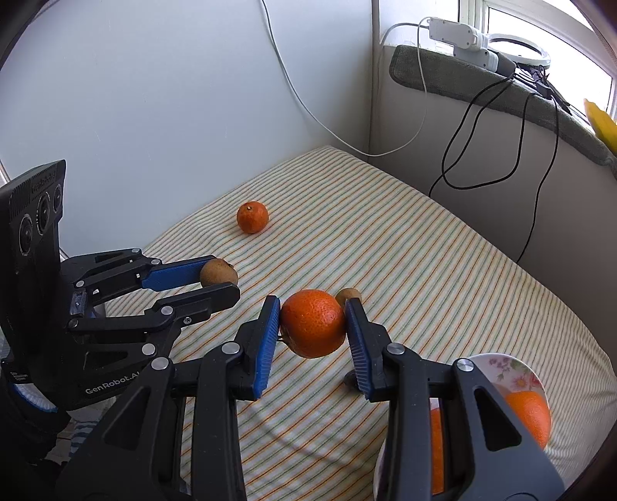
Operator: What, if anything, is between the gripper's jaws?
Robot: A round orange fruit, like a mandarin
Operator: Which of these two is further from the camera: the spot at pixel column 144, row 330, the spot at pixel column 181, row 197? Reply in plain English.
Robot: The spot at pixel column 181, row 197 is more distant.
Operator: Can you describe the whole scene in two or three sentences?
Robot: A black gripper is over a surface covered in striped cloth, with a round orange fruit between its jaws. Other small round items lie on the cloth, and a bowl at the lower right holds more orange fruit. Behind are pale walls, a window ledge with a grey covering, and black and white cables.
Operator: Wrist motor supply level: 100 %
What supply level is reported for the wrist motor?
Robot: 100 %
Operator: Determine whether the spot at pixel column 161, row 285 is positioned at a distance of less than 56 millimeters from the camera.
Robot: no
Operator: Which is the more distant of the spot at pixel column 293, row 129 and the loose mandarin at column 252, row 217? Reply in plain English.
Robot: The spot at pixel column 293, row 129, it's more distant.
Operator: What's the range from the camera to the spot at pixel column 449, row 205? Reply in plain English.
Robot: 390 millimeters from the camera.
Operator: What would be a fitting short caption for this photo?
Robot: Gripper with orange fruit over striped cloth
